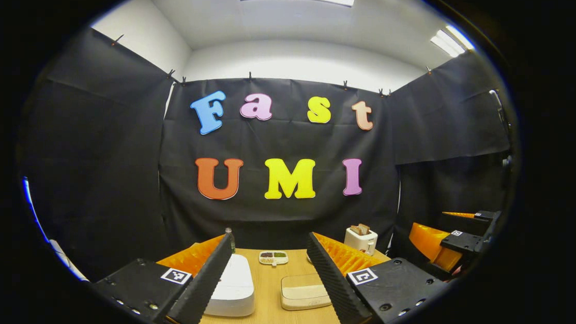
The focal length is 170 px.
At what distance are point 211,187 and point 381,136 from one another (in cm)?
128.3

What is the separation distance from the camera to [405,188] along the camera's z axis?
3.291 ft

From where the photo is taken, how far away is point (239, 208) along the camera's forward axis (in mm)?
961

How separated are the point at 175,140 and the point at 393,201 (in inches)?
65.74

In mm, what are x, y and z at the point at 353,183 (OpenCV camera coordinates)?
(455, 170, 1074)

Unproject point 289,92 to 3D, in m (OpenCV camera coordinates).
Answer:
(0.020, -0.566, 1.101)

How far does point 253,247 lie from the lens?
36.76 inches

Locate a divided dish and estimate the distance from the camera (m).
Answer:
(273, 257), 0.726 m

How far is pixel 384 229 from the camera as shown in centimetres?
102.9

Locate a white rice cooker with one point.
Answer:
(232, 288)

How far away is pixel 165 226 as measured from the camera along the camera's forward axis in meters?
0.809

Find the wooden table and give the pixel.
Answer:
(269,317)

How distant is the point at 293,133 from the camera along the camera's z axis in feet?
3.558

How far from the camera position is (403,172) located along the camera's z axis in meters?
1.047

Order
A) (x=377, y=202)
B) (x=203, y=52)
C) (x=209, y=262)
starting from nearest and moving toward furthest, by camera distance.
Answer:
(x=209, y=262), (x=377, y=202), (x=203, y=52)

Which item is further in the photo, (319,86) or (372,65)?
(372,65)

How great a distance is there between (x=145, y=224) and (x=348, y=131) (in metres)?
1.522

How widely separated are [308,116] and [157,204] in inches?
48.28

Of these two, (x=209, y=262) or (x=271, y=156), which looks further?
(x=271, y=156)

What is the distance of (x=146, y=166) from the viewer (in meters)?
0.727
